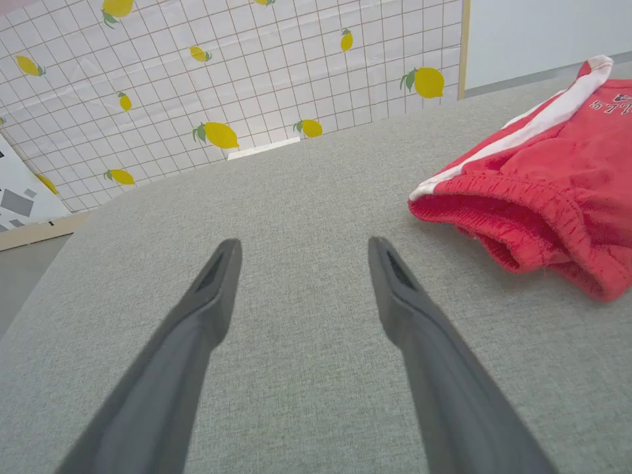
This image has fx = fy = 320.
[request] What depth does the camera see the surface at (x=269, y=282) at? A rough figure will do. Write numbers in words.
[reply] twenty-four centimetres
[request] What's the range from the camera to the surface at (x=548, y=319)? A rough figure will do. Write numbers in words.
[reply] eighteen centimetres
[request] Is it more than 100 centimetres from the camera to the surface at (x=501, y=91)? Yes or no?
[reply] no
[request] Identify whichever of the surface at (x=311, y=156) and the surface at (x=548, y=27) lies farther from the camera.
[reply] the surface at (x=548, y=27)
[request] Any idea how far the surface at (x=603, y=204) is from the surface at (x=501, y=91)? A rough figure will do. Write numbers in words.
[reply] thirty centimetres
